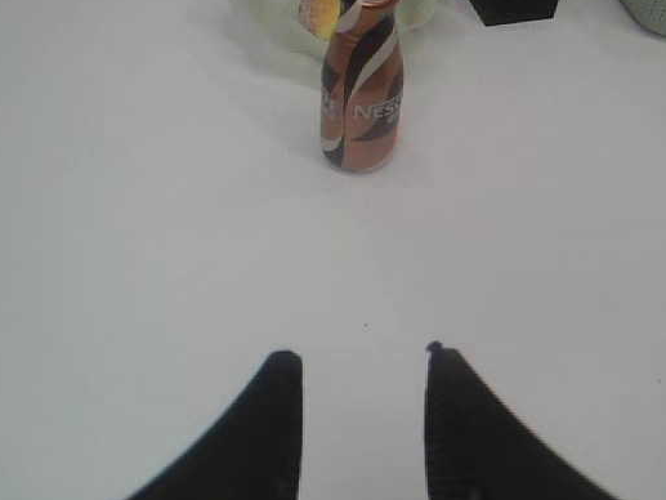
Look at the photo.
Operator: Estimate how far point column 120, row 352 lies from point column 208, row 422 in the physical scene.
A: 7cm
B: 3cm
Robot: A
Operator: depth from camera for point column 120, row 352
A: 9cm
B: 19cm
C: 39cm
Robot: C
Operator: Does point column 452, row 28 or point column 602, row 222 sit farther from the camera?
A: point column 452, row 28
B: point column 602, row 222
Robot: A
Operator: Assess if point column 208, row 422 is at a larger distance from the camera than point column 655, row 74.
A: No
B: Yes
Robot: A
